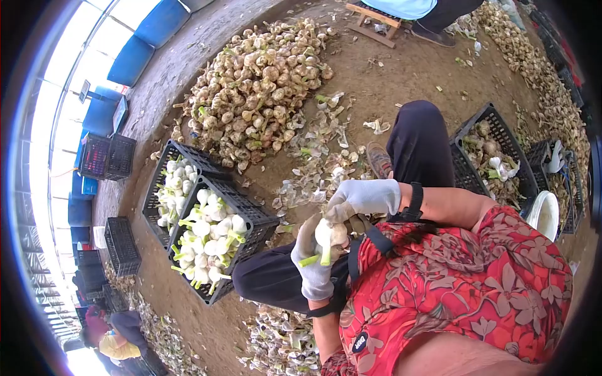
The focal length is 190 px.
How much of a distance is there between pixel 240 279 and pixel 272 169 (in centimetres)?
50.1

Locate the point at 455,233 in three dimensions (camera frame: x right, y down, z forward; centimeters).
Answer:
(23.4, 7.8, 23.6)

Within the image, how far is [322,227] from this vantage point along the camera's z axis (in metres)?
0.297

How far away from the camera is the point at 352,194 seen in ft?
0.949

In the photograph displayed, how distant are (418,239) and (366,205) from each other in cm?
12.8

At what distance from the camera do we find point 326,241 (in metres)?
0.285

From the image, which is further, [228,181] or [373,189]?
[228,181]

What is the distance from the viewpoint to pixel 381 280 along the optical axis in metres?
0.267

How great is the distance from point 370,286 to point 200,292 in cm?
66.1

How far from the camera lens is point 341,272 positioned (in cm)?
42.4

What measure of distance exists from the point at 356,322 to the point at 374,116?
2.395ft

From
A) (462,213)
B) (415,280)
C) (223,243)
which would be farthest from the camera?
(223,243)

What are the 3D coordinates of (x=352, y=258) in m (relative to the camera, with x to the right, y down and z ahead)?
(0.104, 0.179, 0.431)

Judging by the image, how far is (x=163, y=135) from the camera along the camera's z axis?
955mm

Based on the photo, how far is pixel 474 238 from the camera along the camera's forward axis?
21.3cm

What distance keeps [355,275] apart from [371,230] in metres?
0.118

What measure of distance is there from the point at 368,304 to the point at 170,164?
81.1 cm

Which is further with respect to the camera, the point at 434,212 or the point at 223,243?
the point at 223,243

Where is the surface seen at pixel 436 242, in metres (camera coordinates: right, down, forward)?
(0.199, 0.090, 0.242)

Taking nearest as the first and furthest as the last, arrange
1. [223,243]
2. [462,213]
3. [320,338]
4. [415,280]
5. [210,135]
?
[415,280], [462,213], [320,338], [223,243], [210,135]

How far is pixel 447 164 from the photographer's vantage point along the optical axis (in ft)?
0.959

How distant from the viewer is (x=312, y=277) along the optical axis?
298 millimetres
